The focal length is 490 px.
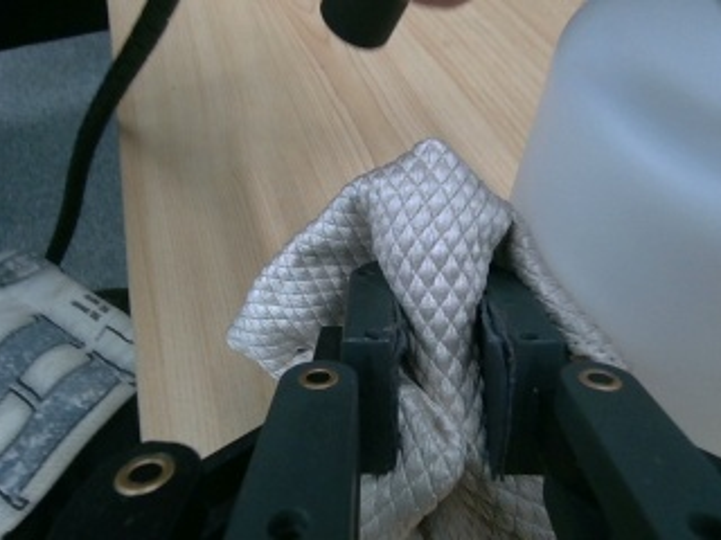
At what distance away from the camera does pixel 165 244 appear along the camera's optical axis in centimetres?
21.6

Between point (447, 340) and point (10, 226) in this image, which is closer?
point (447, 340)

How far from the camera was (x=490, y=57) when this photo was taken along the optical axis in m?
0.292

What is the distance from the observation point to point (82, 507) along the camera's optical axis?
0.170 feet

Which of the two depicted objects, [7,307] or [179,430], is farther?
[7,307]

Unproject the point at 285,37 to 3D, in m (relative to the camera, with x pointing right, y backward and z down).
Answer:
(-0.048, -0.314, -0.149)

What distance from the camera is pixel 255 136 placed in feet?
0.843

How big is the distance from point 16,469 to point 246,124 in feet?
0.596

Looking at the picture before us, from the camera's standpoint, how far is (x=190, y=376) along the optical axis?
0.585 feet

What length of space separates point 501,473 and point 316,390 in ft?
0.104

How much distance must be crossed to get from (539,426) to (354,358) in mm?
29

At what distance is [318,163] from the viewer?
24.3 centimetres

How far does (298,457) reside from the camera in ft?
0.175

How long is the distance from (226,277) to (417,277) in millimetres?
141

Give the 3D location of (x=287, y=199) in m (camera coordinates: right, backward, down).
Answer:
(-0.034, -0.229, -0.033)

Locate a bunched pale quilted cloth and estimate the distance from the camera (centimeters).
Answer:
(417,212), 8.0 centimeters

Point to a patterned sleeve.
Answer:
[1, 372]

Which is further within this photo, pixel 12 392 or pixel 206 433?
pixel 12 392

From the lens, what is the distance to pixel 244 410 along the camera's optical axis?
0.557ft
